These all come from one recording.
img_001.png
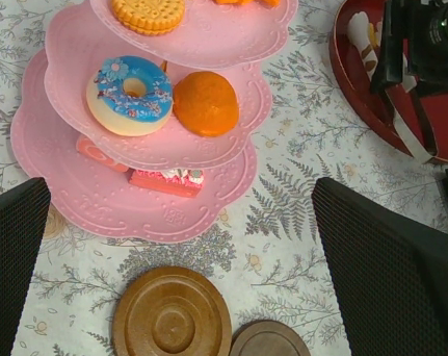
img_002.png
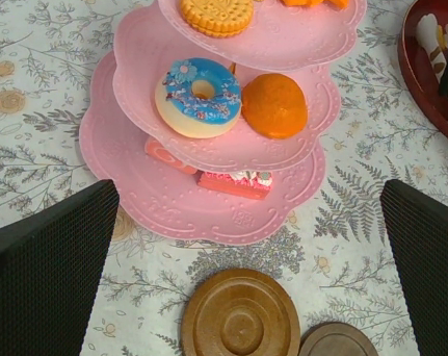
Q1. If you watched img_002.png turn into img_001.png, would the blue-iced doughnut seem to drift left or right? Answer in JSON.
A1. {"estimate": "left"}

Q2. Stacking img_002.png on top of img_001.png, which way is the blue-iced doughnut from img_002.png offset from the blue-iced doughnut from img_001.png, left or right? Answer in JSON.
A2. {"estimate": "right"}

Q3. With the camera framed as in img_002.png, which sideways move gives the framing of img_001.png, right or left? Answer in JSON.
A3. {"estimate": "right"}

